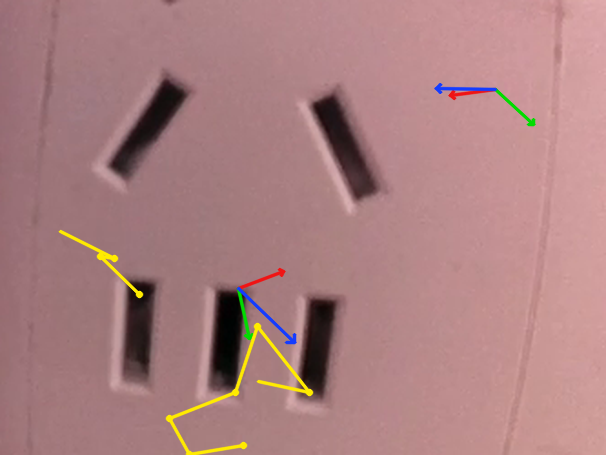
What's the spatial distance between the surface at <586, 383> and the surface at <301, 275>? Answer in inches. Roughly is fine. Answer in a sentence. I'd say 1 inch.
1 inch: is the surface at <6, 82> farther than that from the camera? Yes
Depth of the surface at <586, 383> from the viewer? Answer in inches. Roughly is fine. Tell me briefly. 2 inches or so.
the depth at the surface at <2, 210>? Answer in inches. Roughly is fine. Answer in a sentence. The depth is 2 inches.
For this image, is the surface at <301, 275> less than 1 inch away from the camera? No
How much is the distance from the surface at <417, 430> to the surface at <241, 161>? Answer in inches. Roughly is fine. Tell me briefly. Around 1 inch, point to point.
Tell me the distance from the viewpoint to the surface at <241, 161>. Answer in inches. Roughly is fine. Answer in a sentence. It's about 2 inches away.
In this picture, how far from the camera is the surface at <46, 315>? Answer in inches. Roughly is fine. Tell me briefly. About 2 inches.
